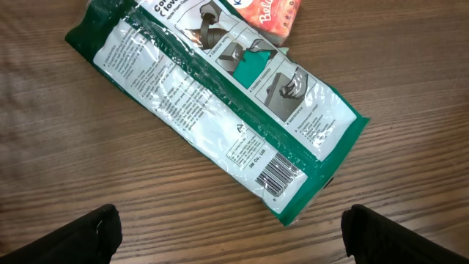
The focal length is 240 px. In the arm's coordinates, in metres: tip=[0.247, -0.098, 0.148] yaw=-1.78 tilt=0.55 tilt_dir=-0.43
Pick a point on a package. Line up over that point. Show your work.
Package: pixel (271, 123)
Where the gripper would land: (214, 175)
Offset right in the picture ~ 0.050 m
Offset up in the picture ~ 0.053 m
Picture right, in the arm's axes = (cos(yaw), sin(yaw)) = (cos(-1.78), sin(-1.78)) = (-0.208, -0.978)
Picture up, in the arm's axes = (-sin(yaw), cos(yaw)) = (0.978, -0.208)
Move = offset right * picture right + offset up * picture up = 0.050 * (-0.208, -0.978) + 0.053 * (0.978, -0.208) = (0.041, -0.060) m
New position = tip + move = (0.247, -0.098) + (0.041, -0.060) = (0.288, -0.158) m
Length of the move = sqrt(0.041**2 + (-0.060)**2) = 0.073 m
Lined up already (within 0.02 m)? 0.073 >= 0.02, so no
